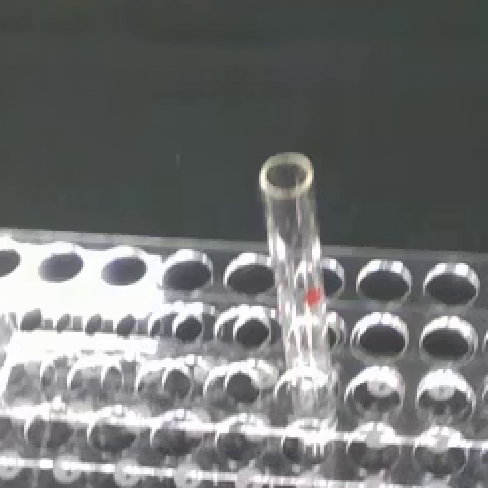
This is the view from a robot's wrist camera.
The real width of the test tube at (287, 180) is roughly 1.6 centimetres.
